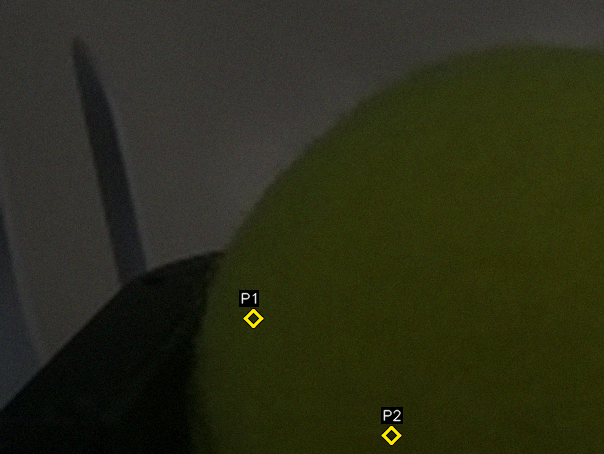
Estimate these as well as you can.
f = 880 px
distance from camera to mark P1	7.5 centimeters
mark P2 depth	6.4 centimeters
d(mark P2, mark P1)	1.7 centimeters
